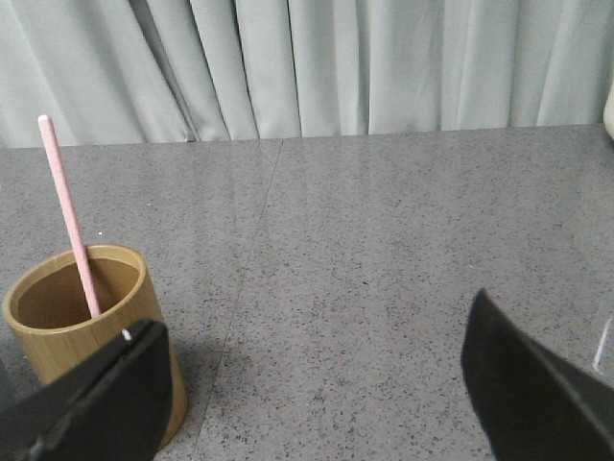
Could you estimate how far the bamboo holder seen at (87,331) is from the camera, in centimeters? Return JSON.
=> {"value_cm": 25.9}
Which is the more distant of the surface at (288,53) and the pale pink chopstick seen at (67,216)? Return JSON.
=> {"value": "surface at (288,53)"}
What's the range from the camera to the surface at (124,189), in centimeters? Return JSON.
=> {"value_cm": 66.3}
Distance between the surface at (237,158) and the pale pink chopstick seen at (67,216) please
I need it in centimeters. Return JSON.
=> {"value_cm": 42.3}
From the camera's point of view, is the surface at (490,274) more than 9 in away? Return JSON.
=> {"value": true}
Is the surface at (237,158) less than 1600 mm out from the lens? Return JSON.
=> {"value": true}
